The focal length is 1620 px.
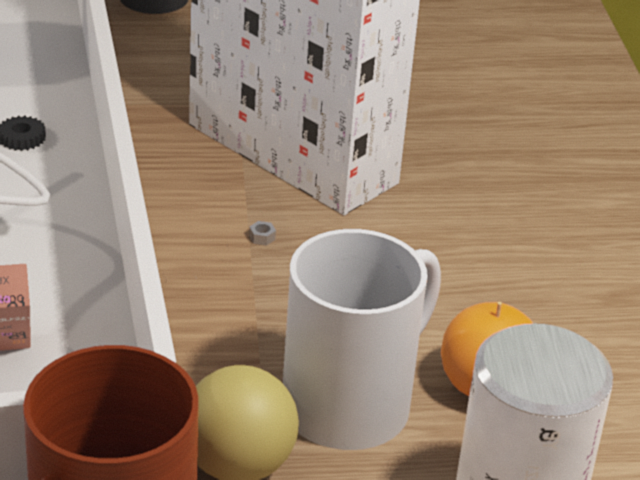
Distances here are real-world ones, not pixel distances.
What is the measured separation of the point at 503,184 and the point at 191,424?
0.457m

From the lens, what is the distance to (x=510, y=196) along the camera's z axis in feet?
3.894

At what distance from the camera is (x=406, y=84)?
1.136 m

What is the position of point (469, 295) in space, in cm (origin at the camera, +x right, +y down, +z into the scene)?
(10.0, 3.7, 109.0)

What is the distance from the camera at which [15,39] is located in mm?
1316

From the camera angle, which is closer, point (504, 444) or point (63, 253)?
point (504, 444)

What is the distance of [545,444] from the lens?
855 mm

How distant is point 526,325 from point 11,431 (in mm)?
287

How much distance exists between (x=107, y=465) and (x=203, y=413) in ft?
0.401

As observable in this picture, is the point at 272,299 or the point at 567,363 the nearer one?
the point at 567,363

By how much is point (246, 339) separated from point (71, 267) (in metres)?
0.134

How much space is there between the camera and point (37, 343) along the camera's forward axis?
40.09 inches

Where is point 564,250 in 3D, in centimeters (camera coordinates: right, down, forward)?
(17.1, 0.7, 113.8)

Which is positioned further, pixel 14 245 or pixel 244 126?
pixel 244 126

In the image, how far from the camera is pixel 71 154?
1189 millimetres

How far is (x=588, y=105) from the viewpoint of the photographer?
4.252ft

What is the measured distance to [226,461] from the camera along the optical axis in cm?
90.0

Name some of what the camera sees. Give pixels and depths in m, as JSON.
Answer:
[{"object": "gear", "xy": [22, 133], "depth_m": 1.190}, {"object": "mug", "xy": [352, 349], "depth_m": 0.917}]
